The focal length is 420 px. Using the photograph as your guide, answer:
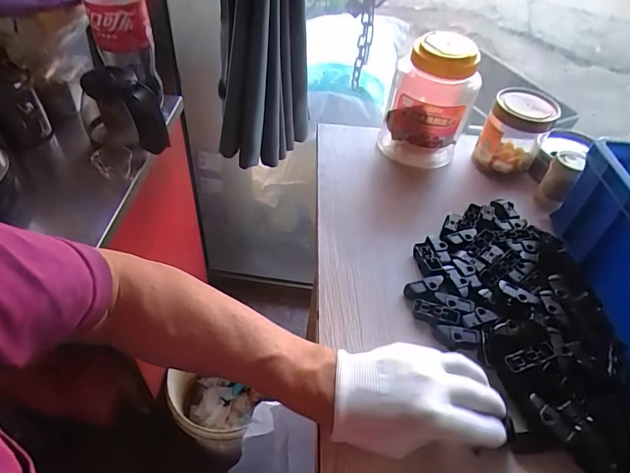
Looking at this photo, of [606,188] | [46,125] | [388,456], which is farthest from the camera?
[46,125]

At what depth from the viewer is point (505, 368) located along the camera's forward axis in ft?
1.300

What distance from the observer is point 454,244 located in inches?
20.38

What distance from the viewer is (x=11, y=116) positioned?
0.632m

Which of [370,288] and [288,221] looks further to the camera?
[288,221]

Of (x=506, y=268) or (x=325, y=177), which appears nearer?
(x=506, y=268)

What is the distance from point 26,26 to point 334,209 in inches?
18.98

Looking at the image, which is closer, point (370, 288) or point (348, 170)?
point (370, 288)

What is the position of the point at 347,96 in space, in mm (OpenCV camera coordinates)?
(96, -410, 1241)

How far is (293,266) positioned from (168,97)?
2.204 ft

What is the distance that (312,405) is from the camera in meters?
0.351

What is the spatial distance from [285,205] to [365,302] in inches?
36.89

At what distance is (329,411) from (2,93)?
25.48 inches

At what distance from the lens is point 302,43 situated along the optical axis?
1.975 feet

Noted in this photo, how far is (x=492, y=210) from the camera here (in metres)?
0.567

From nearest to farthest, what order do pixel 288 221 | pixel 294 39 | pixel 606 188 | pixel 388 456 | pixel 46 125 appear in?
pixel 388 456, pixel 606 188, pixel 294 39, pixel 46 125, pixel 288 221

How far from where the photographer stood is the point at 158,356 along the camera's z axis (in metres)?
0.379

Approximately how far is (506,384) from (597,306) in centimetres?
14.1

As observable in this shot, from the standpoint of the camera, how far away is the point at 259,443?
0.841m

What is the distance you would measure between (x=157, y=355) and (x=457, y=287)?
0.317 metres

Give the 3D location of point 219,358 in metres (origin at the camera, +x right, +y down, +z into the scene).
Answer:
(-0.082, 0.104, 0.363)

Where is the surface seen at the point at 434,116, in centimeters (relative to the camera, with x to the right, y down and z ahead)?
(16.1, -16.2, 57.0)

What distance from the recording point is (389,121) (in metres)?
0.645
